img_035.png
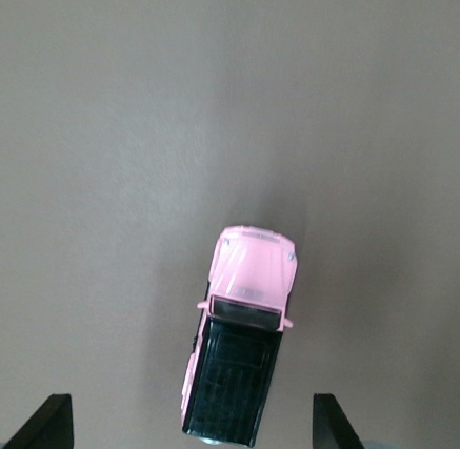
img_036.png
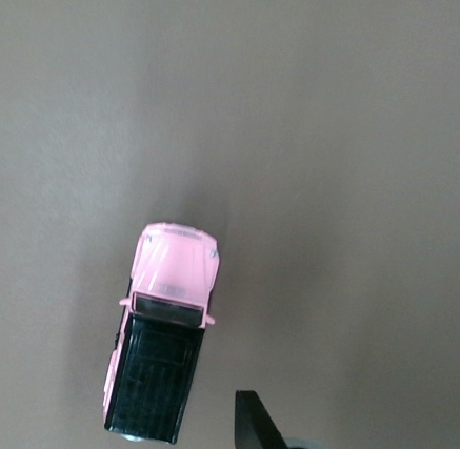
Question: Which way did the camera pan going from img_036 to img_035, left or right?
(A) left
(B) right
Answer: (A)

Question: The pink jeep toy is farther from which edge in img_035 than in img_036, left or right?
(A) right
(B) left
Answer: (B)

